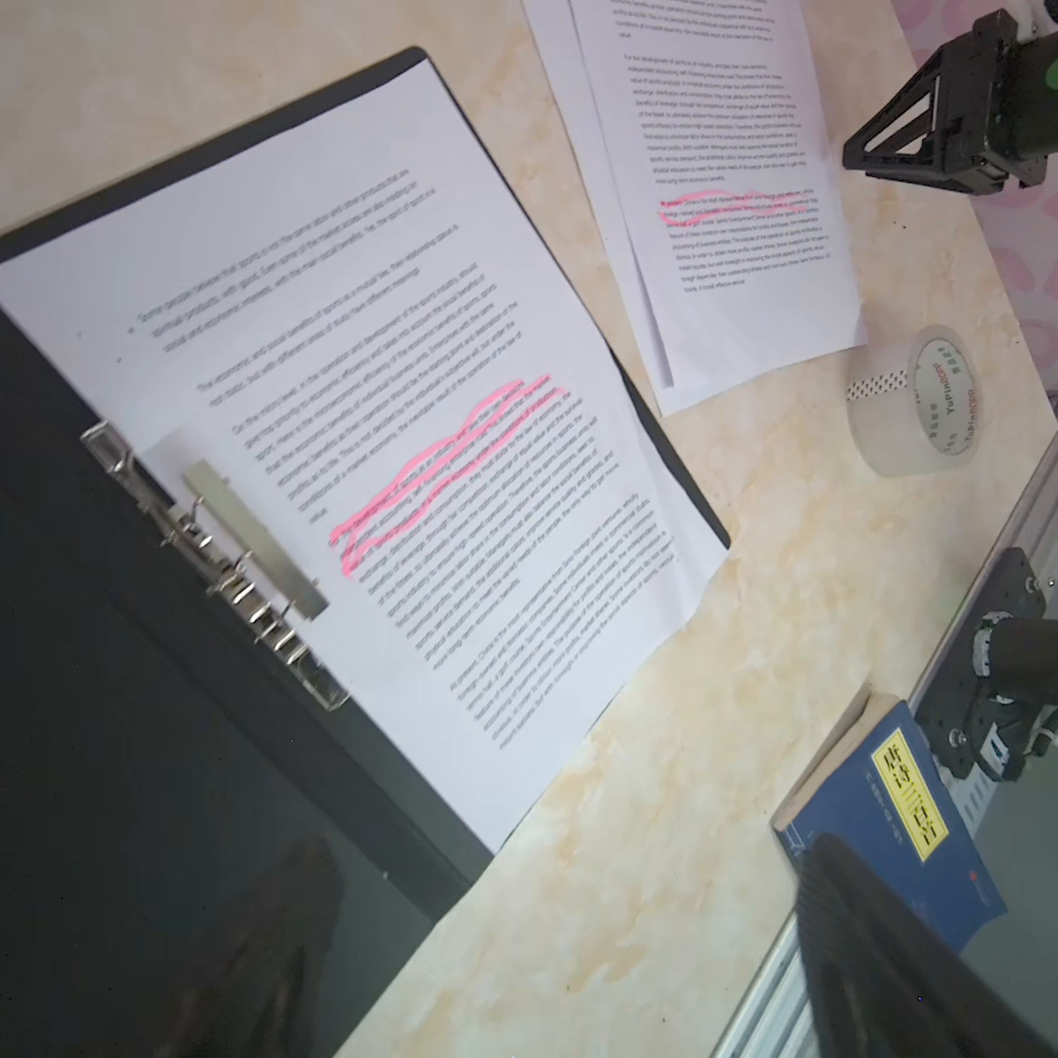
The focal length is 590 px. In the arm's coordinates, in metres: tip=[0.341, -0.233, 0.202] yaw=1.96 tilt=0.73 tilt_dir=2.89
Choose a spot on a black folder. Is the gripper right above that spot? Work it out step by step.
Black folder: pixel (49, 755)
Spot straight below the gripper: (354, 694)
Offset right in the image ≈ -0.103 m
Offset up in the image ≈ -0.012 m
Image right, in the arm's axes = (cos(yaw), sin(yaw)) = (cos(1.96), sin(1.96)) = (-0.379, 0.925)
Image up, in the arm's axes = (-sin(yaw), cos(yaw)) = (-0.925, -0.379)
Move = offset right × image right + offset up × image up = -0.103 × (-0.379, 0.925) + (-0.012) × (-0.925, -0.379) = (0.050, -0.091) m
Target = tip + move = (0.341, -0.233) + (0.050, -0.091) = (0.391, -0.324) m
Distance to move = √(0.050² + (-0.091)²) = 0.104 m
Lined up (within 0.02 m)? 0.104 ≥ 0.02, so no
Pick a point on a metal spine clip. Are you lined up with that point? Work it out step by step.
Metal spine clip: pixel (219, 567)
Spot straight below the gripper: (354, 694)
Offset right in the image ≈ -0.052 m
Offset up in the image ≈ 0.052 m
Image right, in the arm's axes = (cos(yaw), sin(yaw)) = (cos(1.96), sin(1.96)) = (-0.379, 0.925)
Image up, in the arm's axes = (-sin(yaw), cos(yaw)) = (-0.925, -0.379)
Move = offset right × image right + offset up × image up = -0.052 × (-0.379, 0.925) + 0.052 × (-0.925, -0.379) = (-0.028, -0.068) m
Target = tip + move = (0.341, -0.233) + (-0.028, -0.068) = (0.313, -0.301) m
Distance to move = √((-0.028)² + (-0.068)²) = 0.074 m
Lined up (within 0.02 m)? 0.074 ≥ 0.02, so no
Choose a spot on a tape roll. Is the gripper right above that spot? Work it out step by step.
Tape roll: pixel (913, 394)
Spot straight below the gripper: (354, 694)
Offset right in the image ≈ 0.355 m
Offset up in the image ≈ 0.164 m
Image right, in the arm's axes = (cos(yaw), sin(yaw)) = (cos(1.96), sin(1.96)) = (-0.379, 0.925)
Image up, in the arm's axes = (-sin(yaw), cos(yaw)) = (-0.925, -0.379)
Move = offset right × image right + offset up × image up = 0.355 × (-0.379, 0.925) + 0.164 × (-0.925, -0.379) = (-0.286, 0.266) m
Target = tip + move = (0.341, -0.233) + (-0.286, 0.266) = (0.055, 0.033) m
Distance to move = √((-0.286)² + 0.266²) = 0.391 m
Lined up (within 0.02 m)? 0.391 ≥ 0.02, so no
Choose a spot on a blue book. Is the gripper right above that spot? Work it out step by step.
Blue book: pixel (872, 795)
Spot straight below the gripper: (354, 694)
Offset right in the image ≈ 0.338 m
Offset up in the image ≈ -0.091 m
Image right, in the arm's axes = (cos(yaw), sin(yaw)) = (cos(1.96), sin(1.96)) = (-0.379, 0.925)
Image up, in the arm's axes = (-sin(yaw), cos(yaw)) = (-0.925, -0.379)
Move = offset right × image right + offset up × image up = 0.338 × (-0.379, 0.925) + (-0.091) × (-0.925, -0.379) = (-0.044, 0.347) m
Target = tip + move = (0.341, -0.233) + (-0.044, 0.347) = (0.297, 0.114) m
Distance to move = √((-0.044)² + 0.347²) = 0.350 m
Lined up (within 0.02 m)? 0.350 ≥ 0.02, so no
